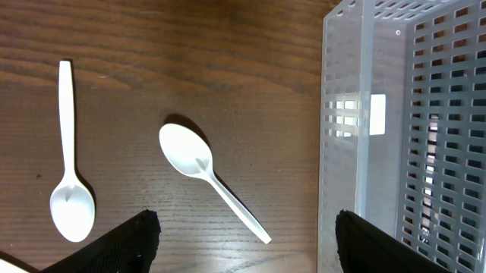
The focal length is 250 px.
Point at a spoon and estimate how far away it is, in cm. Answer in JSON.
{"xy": [186, 150], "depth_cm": 23.9}
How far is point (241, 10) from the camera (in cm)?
24.1
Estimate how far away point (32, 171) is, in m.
0.225
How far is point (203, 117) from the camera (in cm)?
24.7
